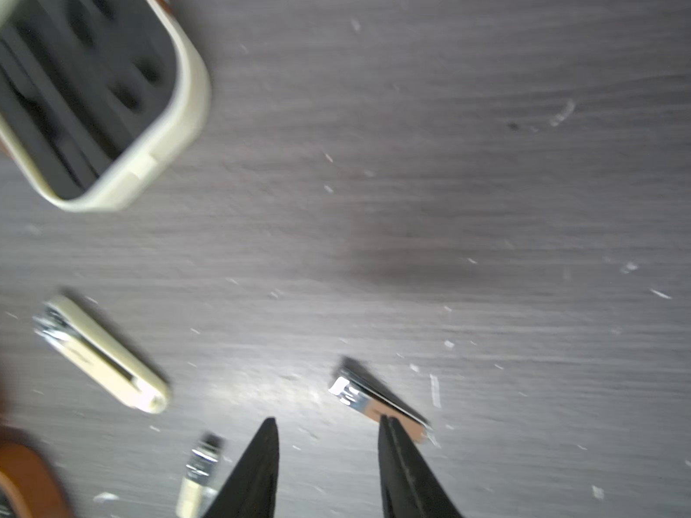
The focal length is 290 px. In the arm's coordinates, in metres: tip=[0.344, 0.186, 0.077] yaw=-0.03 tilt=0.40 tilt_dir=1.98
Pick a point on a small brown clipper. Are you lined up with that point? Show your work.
Small brown clipper: pixel (378, 401)
Where the gripper would land: (363, 350)
Offset right in the picture ~ 0.009 m
Offset up in the picture ~ -0.026 m
Picture right, in the arm's axes = (cos(yaw), sin(yaw)) = (cos(-0.03), sin(-0.03)) = (1.000, -0.030)
Picture up, in the arm's axes = (-sin(yaw), cos(yaw)) = (0.030, 1.000)
Move = offset right * picture right + offset up * picture up = 0.009 * (1.000, -0.030) + (-0.026) * (0.030, 1.000) = (0.008, -0.026) m
Goal = tip + move = (0.344, 0.186) + (0.008, -0.026) = (0.352, 0.160) m
Length of the move = sqrt(0.008**2 + (-0.026)**2) = 0.027 m
Lined up (within 0.02 m)? 0.027 >= 0.02, so no
